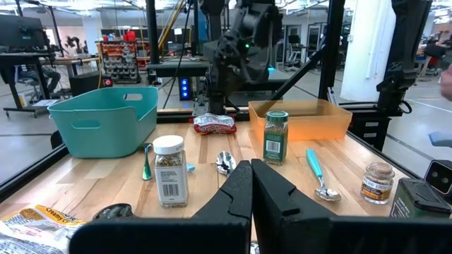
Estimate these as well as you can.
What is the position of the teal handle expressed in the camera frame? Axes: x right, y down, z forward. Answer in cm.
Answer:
(17.4, 6.5, 46.7)
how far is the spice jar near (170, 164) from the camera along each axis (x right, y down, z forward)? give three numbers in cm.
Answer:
(-8.4, 5.2, 33.4)
